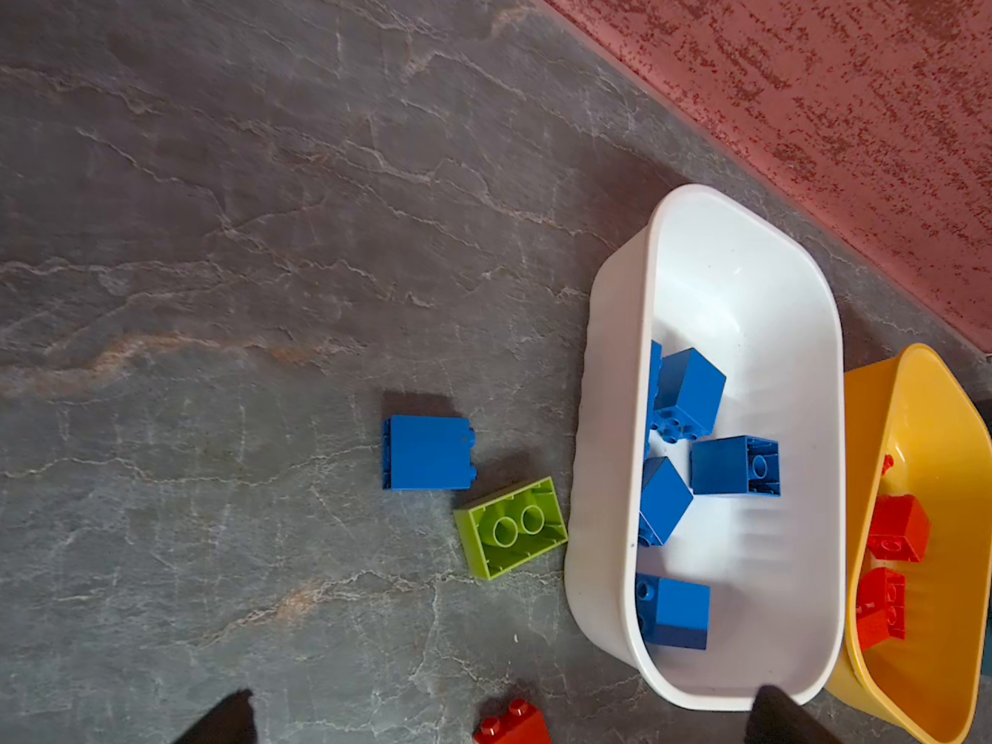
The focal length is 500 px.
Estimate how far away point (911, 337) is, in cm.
50.1
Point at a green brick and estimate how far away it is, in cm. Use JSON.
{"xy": [510, 526], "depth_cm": 24.1}
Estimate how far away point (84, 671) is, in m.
0.17
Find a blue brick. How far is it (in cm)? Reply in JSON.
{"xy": [426, 459], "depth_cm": 22.9}
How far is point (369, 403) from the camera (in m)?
0.23
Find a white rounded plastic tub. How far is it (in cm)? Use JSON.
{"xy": [712, 283], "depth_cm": 33.6}
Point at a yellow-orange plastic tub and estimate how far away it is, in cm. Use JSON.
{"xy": [934, 656], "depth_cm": 36.8}
